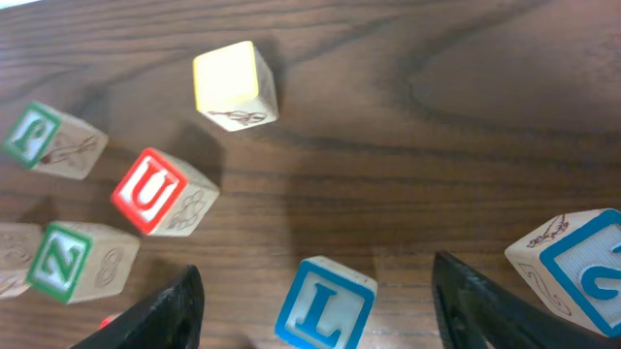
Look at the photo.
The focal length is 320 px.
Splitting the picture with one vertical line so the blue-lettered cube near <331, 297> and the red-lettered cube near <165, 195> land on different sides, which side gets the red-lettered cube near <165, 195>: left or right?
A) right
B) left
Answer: B
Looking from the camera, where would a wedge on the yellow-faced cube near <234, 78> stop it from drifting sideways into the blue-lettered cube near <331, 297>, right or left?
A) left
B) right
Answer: B
